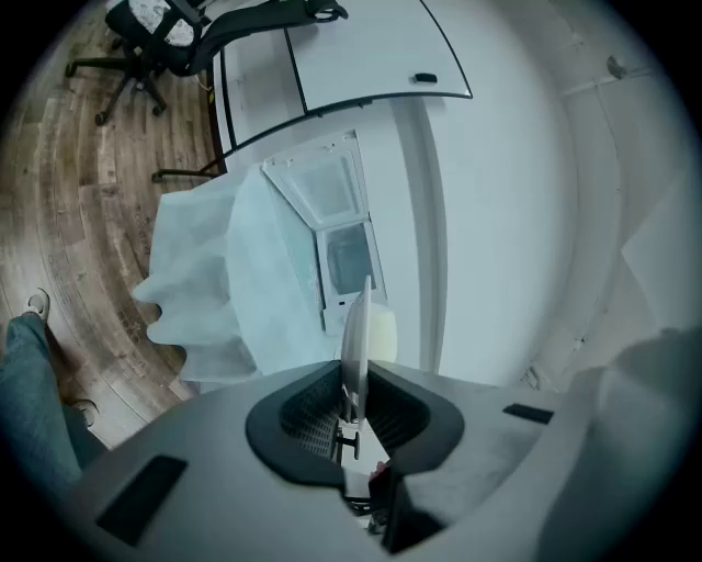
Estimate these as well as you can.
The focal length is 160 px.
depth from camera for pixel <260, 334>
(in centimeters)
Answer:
Approximately 29.0 cm.
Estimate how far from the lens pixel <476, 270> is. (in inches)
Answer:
Roughly 40.0 in from the viewpoint.
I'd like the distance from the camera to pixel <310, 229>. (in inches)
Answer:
Around 26.6 in.
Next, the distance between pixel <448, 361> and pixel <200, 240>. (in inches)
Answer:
Close to 73.9 in.
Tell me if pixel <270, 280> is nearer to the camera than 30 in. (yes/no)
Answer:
yes
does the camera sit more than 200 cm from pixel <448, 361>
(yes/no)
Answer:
no
